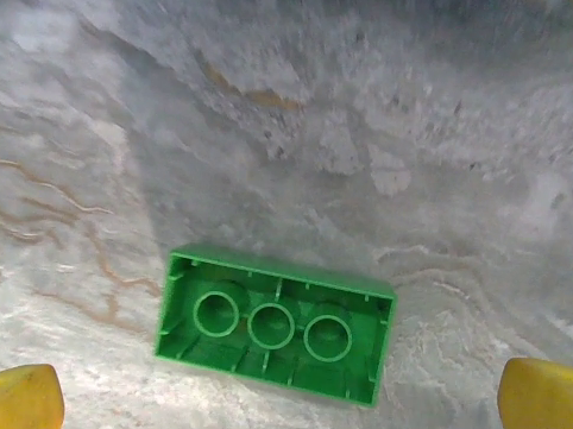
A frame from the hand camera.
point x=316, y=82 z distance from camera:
145 mm
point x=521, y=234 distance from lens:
140 mm
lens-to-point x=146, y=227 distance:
154 mm
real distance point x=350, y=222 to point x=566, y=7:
89 mm
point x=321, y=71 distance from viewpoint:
144 mm
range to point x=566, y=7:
135 mm
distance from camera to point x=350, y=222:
146 mm
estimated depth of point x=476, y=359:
144 mm
